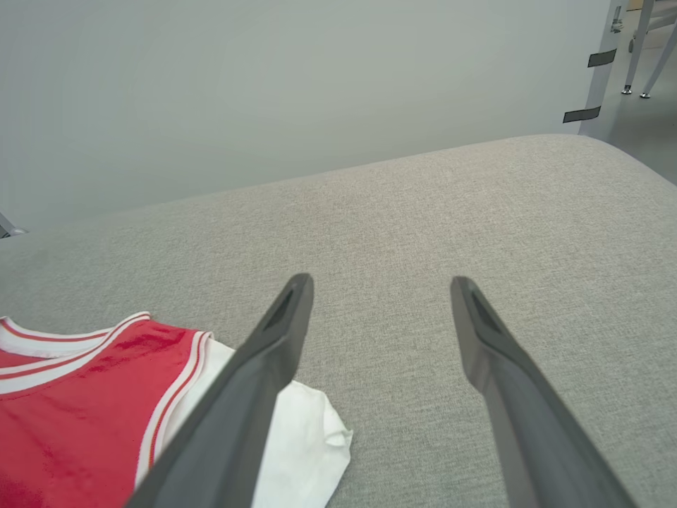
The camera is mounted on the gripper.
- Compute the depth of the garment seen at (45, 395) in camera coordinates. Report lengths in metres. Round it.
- About 0.25 m
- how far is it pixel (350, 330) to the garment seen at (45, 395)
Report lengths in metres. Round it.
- About 0.22 m
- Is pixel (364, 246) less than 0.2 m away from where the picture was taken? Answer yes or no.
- No
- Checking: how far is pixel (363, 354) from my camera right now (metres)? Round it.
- About 0.23 m
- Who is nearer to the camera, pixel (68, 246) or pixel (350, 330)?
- Pixel (350, 330)
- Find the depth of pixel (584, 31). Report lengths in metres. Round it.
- About 0.50 m
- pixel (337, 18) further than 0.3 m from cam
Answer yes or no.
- Yes
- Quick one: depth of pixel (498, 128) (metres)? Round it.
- About 0.62 m
